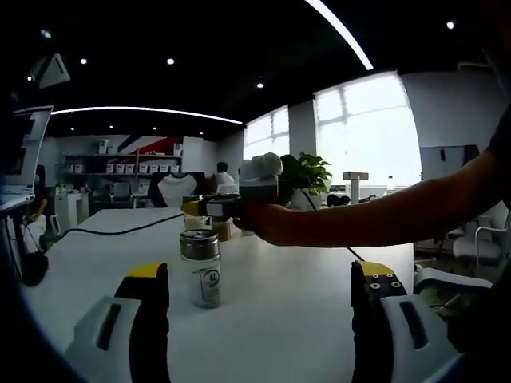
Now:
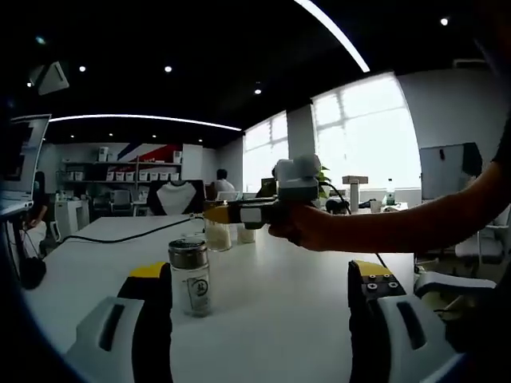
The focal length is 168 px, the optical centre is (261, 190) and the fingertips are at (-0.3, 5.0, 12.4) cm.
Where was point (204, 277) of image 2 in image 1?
[216, 267]
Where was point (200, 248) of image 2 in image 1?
[212, 239]
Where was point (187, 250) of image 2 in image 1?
[199, 240]
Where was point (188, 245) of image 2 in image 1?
[200, 235]
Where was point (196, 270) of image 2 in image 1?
[208, 260]
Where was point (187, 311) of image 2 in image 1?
[196, 302]
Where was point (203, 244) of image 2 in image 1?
[215, 235]
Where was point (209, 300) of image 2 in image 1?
[219, 291]
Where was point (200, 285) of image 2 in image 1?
[212, 275]
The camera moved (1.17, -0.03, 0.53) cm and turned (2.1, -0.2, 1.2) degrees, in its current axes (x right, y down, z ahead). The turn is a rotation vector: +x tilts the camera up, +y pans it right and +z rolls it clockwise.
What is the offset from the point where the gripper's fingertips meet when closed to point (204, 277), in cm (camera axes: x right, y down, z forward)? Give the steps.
In image 1: (216, 267)
Lens distortion: too large to triangulate
Estimated depth ≈ 15.2 cm
Right of the camera ≈ -5.9 cm
Down from the camera ≈ 9.1 cm
From the fingertips = (right, down, depth) − fingertips = (-5.9, 9.1, 15.2) − (-0.3, 5.0, 12.4) = (-5.6, 4.1, 2.8) cm
Between the fingers? no
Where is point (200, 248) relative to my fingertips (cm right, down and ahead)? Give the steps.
In image 1: (212, 239)
Lens distortion: too large to triangulate
Estimated depth ≈ 15.6 cm
Right of the camera ≈ -6.2 cm
Down from the camera ≈ 5.9 cm
From the fingertips = (right, down, depth) − fingertips = (-6.2, 5.9, 15.6) − (-0.3, 5.0, 12.4) = (-5.9, 0.9, 3.2) cm
Between the fingers? no
